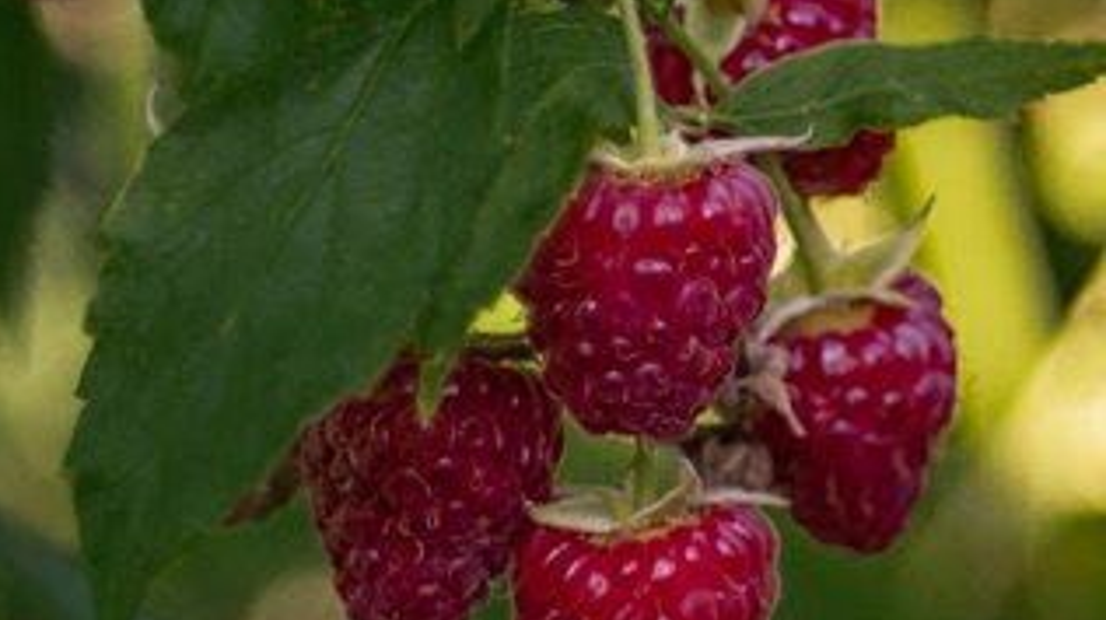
**How far is the raspberry stem seen at [631, 36] from where the picture was taken, in centimeters? Format: JSON**
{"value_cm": 39.7}

**Give the 3D distance separating point [911, 373] and point [579, 239]. In centimeters, please. Format: JSON**
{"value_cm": 5.1}

**How much greater is the camera distance to the fruit calyx seen at [845, 274] than to the green leaf seen at [281, 250], in centimeters? Format: JSON**
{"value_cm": 7.0}

